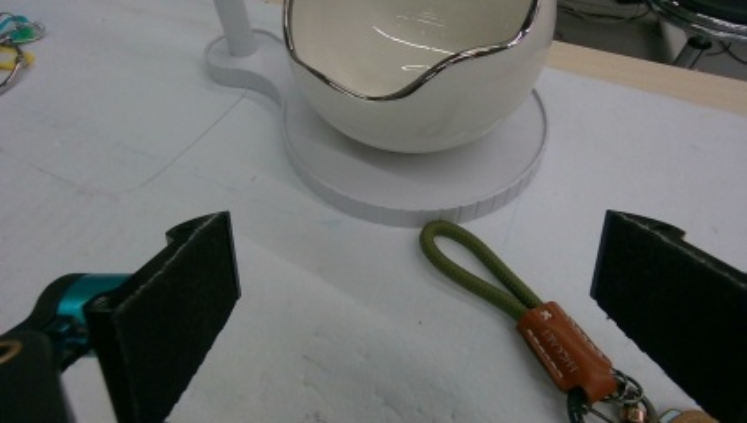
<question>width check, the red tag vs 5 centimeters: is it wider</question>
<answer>No.</answer>
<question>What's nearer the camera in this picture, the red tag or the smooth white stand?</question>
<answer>The red tag.</answer>
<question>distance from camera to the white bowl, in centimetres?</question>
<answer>15 centimeters.</answer>
